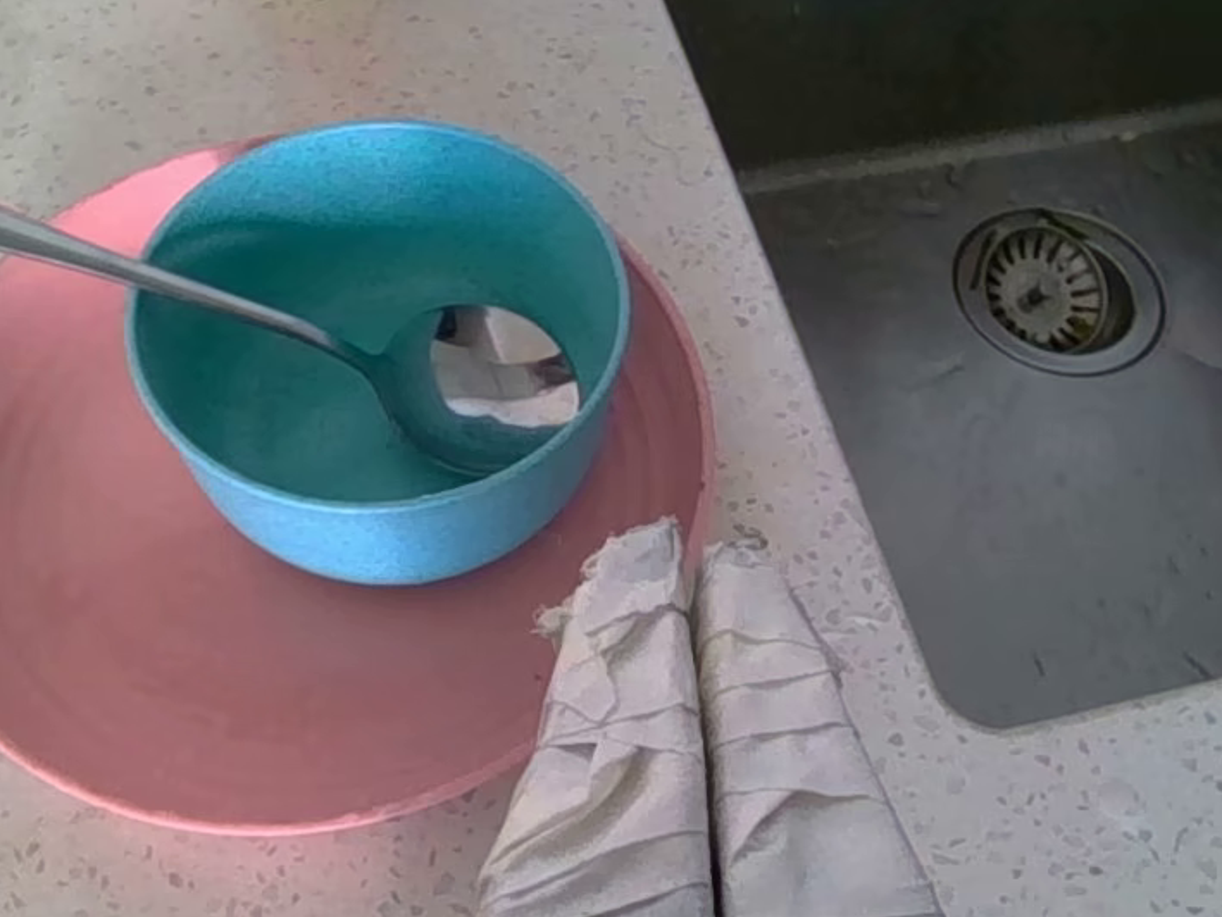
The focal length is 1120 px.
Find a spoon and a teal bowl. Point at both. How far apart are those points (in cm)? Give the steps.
Spoon: at (469, 376), depth ~ 27.6 cm
Teal bowl: at (378, 221), depth ~ 29.8 cm
Difference in the image plane ~ 5.3 cm
Depth difference = 29.8 - 27.6 = 2.2 cm
Distance = sqrt(difference in the image plane**2 + depth difference**2) = sqrt(5.3**2 + 2.2**2) = 5.7 cm
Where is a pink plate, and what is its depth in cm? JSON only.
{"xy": [240, 695], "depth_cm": 26.6}
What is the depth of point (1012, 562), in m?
0.55
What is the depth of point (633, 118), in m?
0.37
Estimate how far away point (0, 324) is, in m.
0.29
